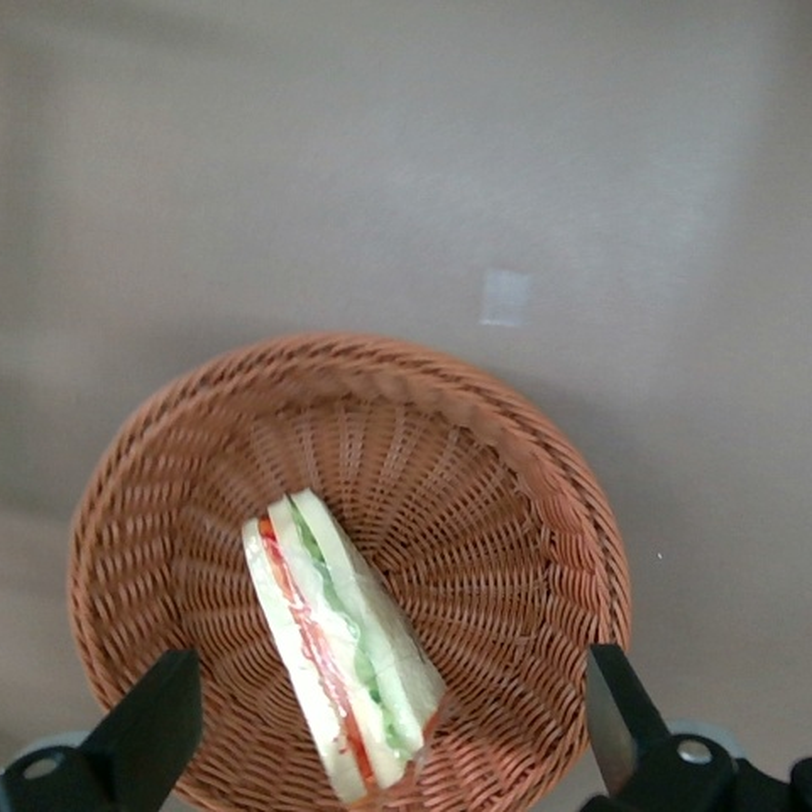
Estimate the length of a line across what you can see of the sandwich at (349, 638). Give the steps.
Real size ≈ 14.9 cm
Edge pixels: (292, 494), (403, 775)
Apparent size = √((403 − 292)² + (775 − 494)²) = 302 px
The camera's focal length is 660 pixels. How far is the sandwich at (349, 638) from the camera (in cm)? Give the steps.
Depth = focal length × real size / apparent size = 660 × 14.9 / 302 = 32.6 cm
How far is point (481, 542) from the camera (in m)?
0.38
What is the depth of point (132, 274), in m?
0.37
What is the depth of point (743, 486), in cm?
38.1
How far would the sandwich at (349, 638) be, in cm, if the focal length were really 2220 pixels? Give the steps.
Depth = focal length × real size / apparent size = 2220 × 14.9 / 302 = 109.5 cm
